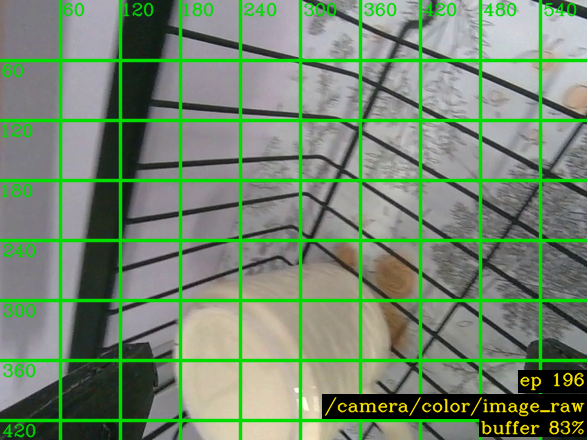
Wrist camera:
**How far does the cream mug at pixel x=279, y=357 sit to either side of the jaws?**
2.5 cm left

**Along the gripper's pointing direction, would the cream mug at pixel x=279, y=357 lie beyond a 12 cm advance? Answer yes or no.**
no

